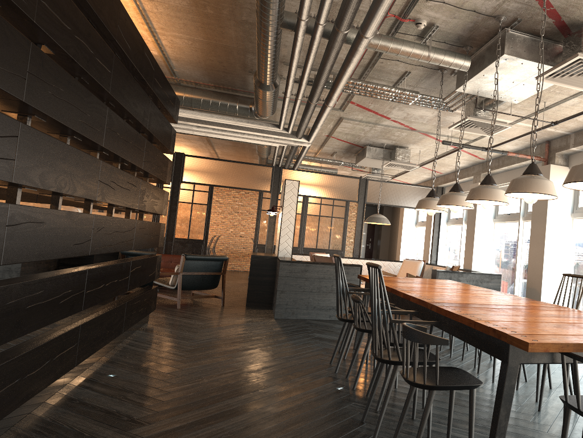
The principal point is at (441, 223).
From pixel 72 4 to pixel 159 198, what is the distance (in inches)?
122

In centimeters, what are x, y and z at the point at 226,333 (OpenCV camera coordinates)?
(-246, 126, 544)

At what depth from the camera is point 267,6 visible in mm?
3415

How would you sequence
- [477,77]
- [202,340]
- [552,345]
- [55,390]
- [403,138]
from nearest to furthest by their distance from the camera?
[552,345]
[55,390]
[477,77]
[202,340]
[403,138]

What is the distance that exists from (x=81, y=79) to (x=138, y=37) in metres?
1.05

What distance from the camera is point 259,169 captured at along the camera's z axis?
1057 centimetres

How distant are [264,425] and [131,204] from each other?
8.50 ft

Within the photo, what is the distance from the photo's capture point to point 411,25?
4.19 metres

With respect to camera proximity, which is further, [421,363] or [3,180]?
[421,363]

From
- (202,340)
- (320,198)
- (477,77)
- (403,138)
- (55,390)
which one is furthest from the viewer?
(320,198)

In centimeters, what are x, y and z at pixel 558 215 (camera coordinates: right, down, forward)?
(189, -13, 767)

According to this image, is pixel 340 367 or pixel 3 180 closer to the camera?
pixel 3 180

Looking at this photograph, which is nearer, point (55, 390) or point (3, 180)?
point (3, 180)

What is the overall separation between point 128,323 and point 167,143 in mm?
2109

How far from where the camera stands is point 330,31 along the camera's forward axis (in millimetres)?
3928

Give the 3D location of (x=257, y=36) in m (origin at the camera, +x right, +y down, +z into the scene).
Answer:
(-1.59, -1.60, 4.07)

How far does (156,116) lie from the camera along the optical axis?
482 cm

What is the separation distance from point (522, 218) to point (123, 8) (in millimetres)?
7142

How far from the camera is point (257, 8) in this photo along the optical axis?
357cm

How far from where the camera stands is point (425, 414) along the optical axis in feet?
7.82

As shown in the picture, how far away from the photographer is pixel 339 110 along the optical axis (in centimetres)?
701

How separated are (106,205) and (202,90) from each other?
2.80 meters

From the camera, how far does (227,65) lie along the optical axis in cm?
558
